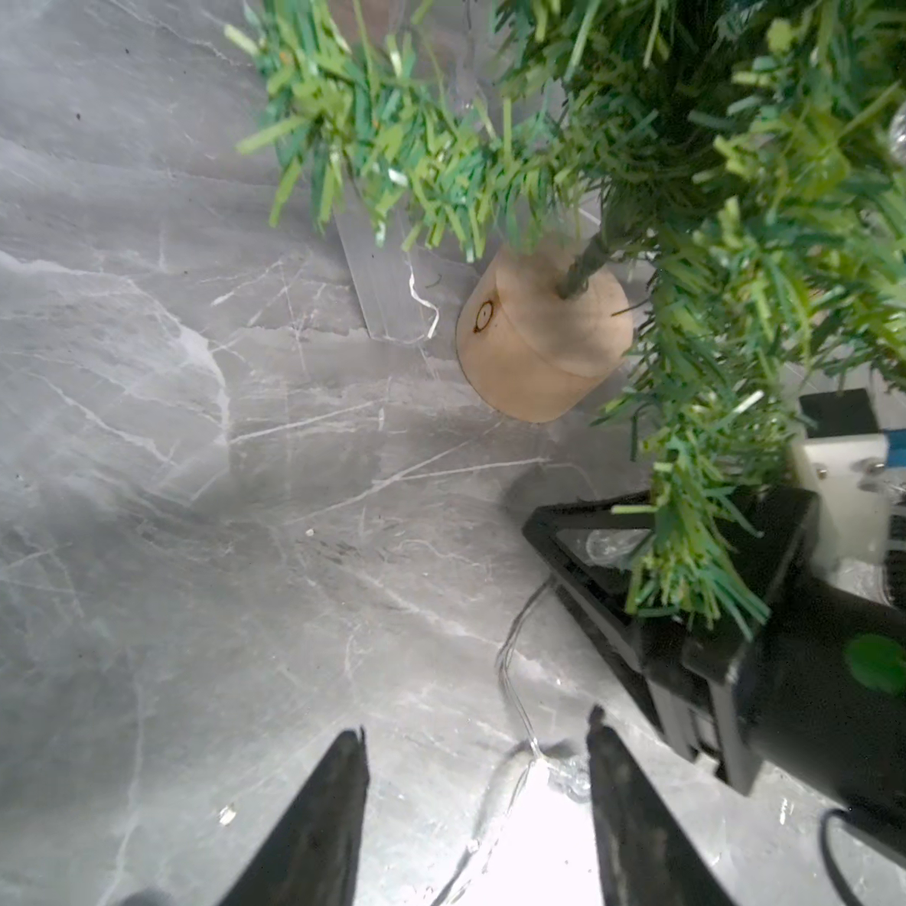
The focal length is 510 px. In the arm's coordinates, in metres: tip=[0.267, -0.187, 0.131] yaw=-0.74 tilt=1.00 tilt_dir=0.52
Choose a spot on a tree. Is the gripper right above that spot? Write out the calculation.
Tree: pixel (752, 71)
Spot straight below the gripper: (351, 743)
Gap right in the image ~ 0.038 m
Gap up in the image ~ 0.127 m
Image right, in the arm's axes = (cos(yaw), sin(yaw)) = (cos(-0.74), sin(-0.74)) = (0.738, -0.674)
Image up, in the arm's axes = (-sin(yaw), cos(yaw)) = (0.674, 0.738)
Move = gap right * image right + gap up * image up = 0.038 * (0.738, -0.674) + 0.127 * (0.674, 0.738) = (0.114, 0.068) m
Target = tip + move = (0.267, -0.187) + (0.114, 0.068) = (0.381, -0.119) m
Length of the move = sqrt(0.114**2 + 0.068**2) = 0.133 m
Lined up (within 0.02 m)? 0.133 >= 0.02, so no
